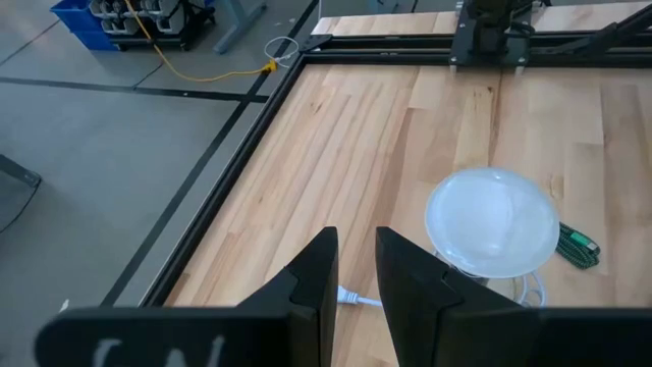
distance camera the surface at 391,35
68.1 cm.
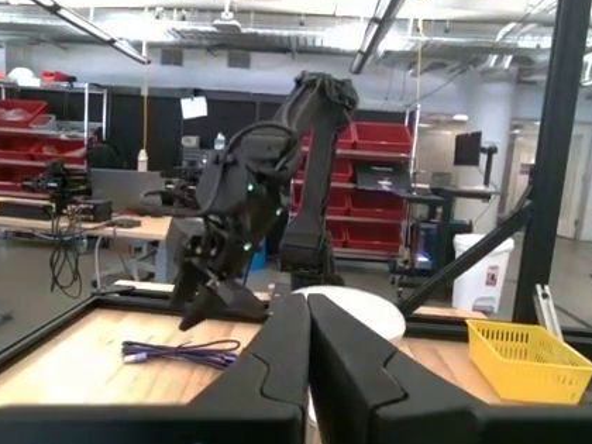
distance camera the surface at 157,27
490.4 cm.
